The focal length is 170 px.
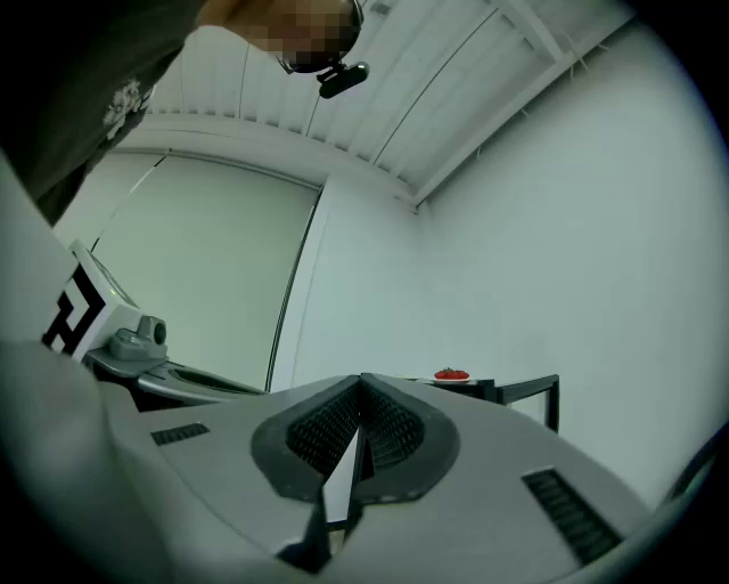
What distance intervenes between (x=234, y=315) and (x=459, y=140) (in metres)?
2.252

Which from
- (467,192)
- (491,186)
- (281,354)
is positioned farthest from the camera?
(467,192)

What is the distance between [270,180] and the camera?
135.7cm

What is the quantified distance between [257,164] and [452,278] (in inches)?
81.12

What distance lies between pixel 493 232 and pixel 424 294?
27.26 inches

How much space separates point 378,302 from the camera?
112.9cm

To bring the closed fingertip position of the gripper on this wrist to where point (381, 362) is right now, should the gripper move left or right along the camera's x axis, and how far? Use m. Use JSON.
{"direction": "right", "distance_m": 0.106}

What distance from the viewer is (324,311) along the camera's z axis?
95.2 cm

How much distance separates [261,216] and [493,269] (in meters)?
1.750

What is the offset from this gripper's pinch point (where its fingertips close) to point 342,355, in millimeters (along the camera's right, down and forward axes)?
(-114, 304, 801)

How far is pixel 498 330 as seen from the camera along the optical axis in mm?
853

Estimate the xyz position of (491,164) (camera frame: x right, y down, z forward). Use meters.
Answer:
(1.016, -1.002, 1.011)

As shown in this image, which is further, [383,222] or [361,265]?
[383,222]

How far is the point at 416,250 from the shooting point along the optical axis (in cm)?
150.7

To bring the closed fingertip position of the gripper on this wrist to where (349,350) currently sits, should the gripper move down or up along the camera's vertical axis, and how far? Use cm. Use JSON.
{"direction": "down", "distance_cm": 28.6}

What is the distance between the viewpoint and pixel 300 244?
129.1cm

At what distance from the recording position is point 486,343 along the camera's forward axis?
89.3 centimetres

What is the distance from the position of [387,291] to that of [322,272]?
1.522 ft

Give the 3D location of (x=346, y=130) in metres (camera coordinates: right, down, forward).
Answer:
(-0.164, -1.489, 1.267)

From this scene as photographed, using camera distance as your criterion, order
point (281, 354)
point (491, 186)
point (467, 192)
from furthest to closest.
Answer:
point (467, 192)
point (491, 186)
point (281, 354)

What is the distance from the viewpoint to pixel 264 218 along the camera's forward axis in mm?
1225

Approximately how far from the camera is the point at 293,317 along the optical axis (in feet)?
2.831

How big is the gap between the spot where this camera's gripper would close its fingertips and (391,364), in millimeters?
1002

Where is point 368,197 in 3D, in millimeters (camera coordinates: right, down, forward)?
(38, -857, 1491)

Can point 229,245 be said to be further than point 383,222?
No

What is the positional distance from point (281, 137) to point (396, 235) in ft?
4.675

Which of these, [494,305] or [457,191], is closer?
[494,305]
